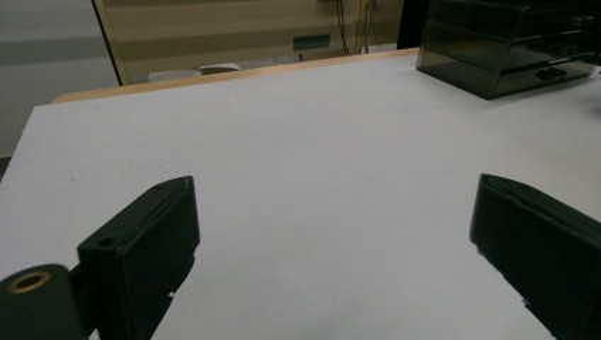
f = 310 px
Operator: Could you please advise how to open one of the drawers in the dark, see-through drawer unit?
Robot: Hold the unit steady and gently pull the drawer straight out by its handle.
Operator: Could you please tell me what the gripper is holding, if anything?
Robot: The gripper isn't holding anything; its jaws are open and empty.
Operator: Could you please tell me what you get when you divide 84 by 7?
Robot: It's 12
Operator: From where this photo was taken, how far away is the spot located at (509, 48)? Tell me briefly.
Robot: 34.3 centimeters, roughly.
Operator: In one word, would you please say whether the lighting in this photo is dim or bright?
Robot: Dim
